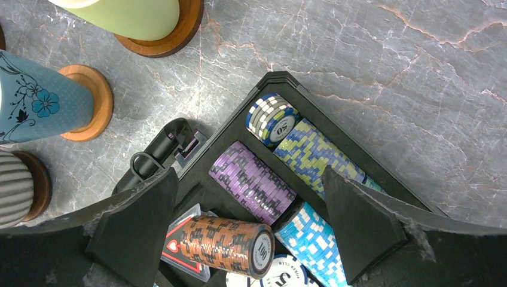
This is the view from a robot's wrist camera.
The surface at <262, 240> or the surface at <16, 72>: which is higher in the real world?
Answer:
It's the surface at <16, 72>.
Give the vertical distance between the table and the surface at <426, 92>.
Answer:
Its height is 0.0 cm.
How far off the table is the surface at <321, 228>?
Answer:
Its height is 6.2 cm.
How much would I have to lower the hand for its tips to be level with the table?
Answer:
I'd estimate 12.4 cm.
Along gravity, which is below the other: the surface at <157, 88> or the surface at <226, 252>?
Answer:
The surface at <157, 88> is lower.
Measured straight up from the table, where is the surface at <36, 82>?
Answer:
Its height is 8.4 cm.
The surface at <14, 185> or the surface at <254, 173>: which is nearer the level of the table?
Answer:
The surface at <14, 185> is lower.
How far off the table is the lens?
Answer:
The camera is at 27.0 cm.
